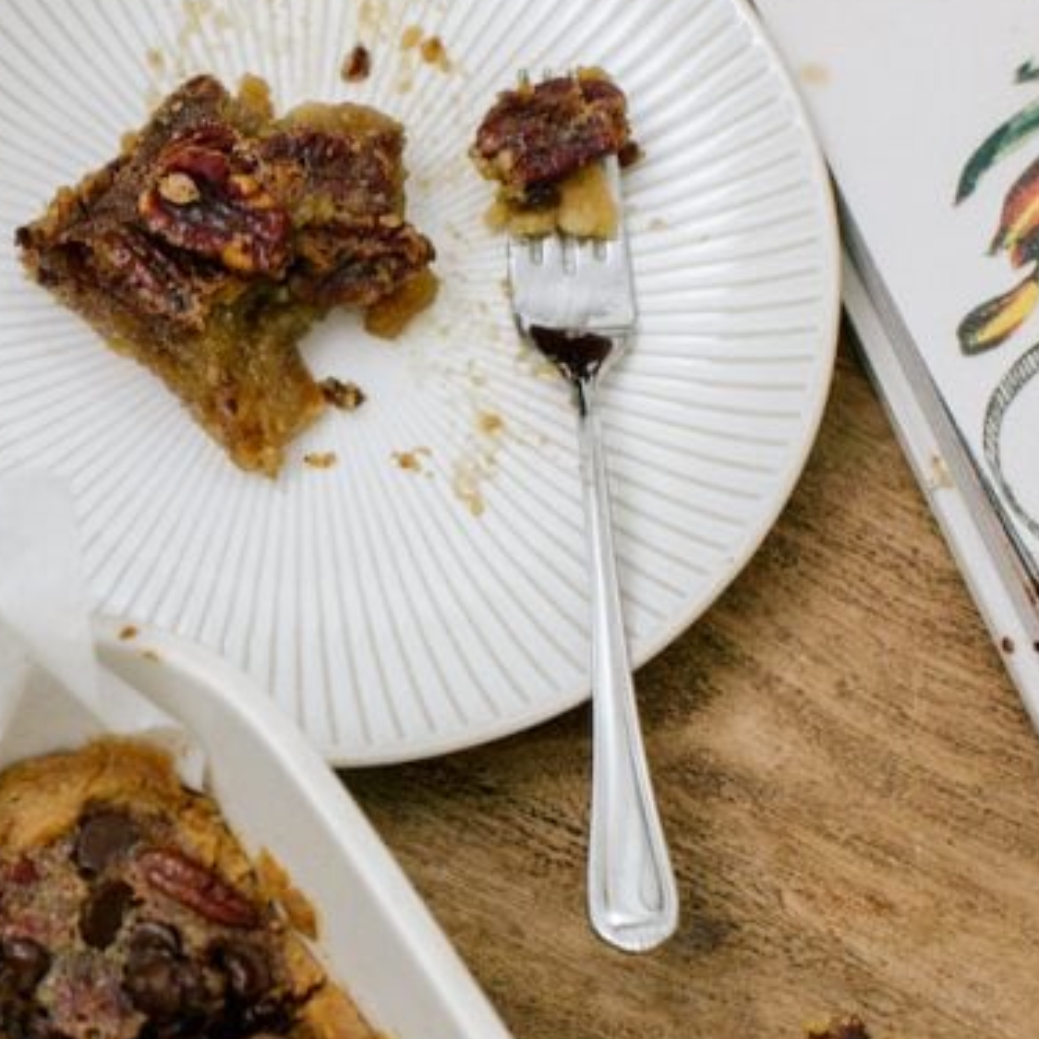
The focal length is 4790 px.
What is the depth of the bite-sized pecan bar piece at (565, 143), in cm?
97.5
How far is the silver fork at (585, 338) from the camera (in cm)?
93.6
